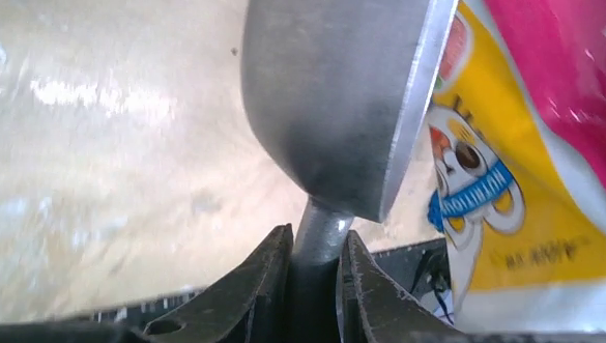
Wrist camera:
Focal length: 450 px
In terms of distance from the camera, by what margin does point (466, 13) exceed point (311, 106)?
Something like 13.1 cm.

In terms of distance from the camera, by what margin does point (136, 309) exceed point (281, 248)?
Something like 16.0 cm.

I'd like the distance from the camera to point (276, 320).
It's roughly 9.1 cm from the lens.

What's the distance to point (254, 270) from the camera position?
10.3 cm or so.

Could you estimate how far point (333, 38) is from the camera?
Approximately 8.6 cm.

